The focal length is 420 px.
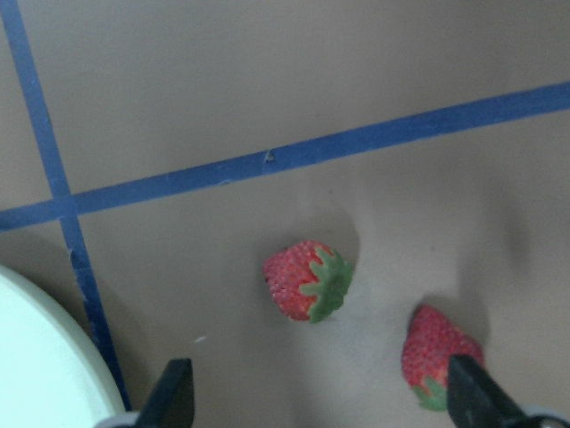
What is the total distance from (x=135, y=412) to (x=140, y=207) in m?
0.10

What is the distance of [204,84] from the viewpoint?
17.3cm

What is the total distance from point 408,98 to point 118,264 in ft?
0.48

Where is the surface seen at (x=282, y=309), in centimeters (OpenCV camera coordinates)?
(-0.1, 3.8, 16.8)

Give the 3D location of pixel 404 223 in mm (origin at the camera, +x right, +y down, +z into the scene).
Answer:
(49, 4, 171)

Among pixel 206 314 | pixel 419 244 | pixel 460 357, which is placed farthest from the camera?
pixel 206 314

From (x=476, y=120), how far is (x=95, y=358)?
0.605 ft

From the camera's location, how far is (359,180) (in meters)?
0.17

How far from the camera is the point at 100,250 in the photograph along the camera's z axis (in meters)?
0.20

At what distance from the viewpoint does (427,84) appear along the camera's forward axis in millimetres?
160

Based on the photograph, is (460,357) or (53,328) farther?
(53,328)

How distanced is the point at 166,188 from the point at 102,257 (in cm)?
4.7

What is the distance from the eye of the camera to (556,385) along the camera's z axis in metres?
0.17

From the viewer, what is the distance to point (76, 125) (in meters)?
0.19

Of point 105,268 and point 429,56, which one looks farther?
point 105,268

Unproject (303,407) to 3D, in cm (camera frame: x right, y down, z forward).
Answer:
(0.8, 9.0, 19.4)

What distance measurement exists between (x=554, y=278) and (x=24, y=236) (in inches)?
9.23

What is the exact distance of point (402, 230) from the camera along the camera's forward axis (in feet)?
0.56

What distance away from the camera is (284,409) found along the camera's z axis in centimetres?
19.6

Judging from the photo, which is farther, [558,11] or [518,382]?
[518,382]

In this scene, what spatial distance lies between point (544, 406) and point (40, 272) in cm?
23.5

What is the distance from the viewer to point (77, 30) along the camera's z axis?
0.18 m

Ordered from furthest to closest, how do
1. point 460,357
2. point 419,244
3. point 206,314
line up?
point 206,314 → point 419,244 → point 460,357
